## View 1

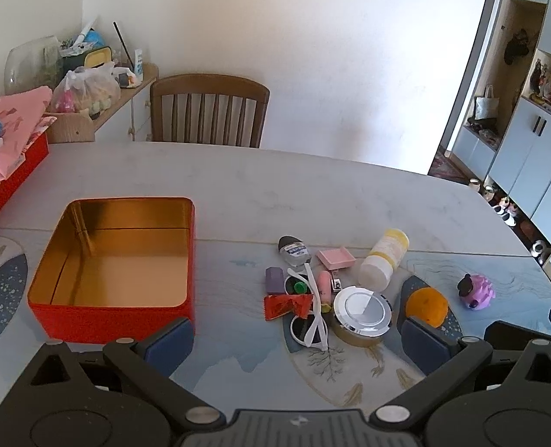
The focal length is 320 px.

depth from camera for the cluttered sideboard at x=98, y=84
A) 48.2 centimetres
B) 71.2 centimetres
B
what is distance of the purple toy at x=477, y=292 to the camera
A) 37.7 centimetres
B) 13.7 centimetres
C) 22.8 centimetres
A
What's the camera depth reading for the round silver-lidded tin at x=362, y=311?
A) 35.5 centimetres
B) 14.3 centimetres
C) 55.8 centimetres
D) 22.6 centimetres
A
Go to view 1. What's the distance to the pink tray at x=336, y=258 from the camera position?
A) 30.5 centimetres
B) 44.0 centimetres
B
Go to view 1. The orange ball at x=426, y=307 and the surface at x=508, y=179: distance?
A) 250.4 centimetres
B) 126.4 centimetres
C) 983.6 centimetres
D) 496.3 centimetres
A
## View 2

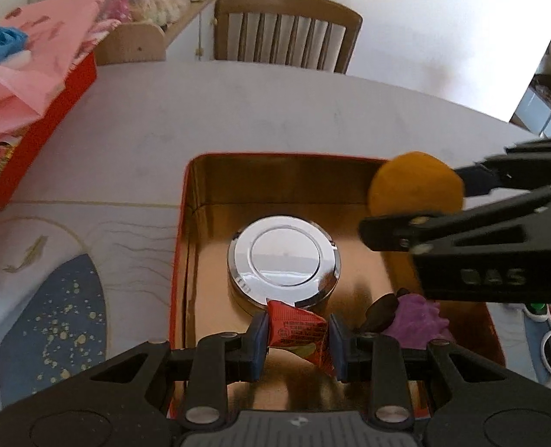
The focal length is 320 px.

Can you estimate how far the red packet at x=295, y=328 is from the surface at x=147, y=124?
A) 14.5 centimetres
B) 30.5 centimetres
B
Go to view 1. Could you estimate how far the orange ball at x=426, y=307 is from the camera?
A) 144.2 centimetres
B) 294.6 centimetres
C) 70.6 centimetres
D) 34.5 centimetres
D
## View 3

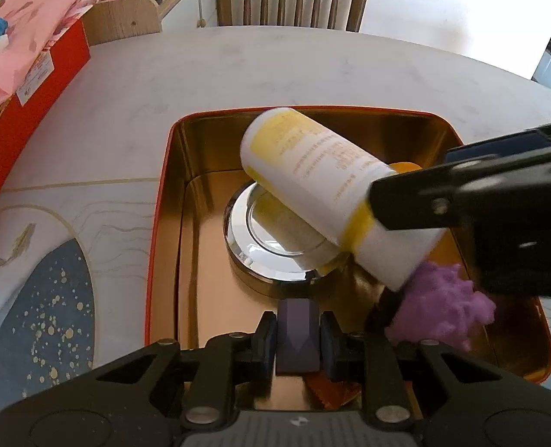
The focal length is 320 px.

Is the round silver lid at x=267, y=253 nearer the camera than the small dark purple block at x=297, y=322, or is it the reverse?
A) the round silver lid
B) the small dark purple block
B
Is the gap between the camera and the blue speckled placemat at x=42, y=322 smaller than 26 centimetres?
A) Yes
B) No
A
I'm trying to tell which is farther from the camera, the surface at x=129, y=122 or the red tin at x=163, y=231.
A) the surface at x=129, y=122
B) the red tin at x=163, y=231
A
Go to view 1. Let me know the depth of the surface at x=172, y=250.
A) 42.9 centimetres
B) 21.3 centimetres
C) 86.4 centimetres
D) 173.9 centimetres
A
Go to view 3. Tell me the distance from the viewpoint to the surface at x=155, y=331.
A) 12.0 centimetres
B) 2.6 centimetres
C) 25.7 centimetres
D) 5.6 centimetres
A
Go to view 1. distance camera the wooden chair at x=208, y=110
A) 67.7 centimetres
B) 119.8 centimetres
B
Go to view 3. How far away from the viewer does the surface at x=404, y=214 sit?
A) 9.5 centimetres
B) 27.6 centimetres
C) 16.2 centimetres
A
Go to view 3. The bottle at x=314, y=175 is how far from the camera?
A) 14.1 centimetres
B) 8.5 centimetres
A
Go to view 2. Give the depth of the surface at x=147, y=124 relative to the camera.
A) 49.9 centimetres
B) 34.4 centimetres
B
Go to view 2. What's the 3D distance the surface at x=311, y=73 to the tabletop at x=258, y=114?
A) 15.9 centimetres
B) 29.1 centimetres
A
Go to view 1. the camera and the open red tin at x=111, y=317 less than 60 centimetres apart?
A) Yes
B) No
A
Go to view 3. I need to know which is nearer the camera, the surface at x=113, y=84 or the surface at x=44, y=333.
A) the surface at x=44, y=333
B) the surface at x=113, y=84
A
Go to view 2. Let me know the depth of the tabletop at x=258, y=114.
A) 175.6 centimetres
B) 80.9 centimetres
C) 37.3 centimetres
C
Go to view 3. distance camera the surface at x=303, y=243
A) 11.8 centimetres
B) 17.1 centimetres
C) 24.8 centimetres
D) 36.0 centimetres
B
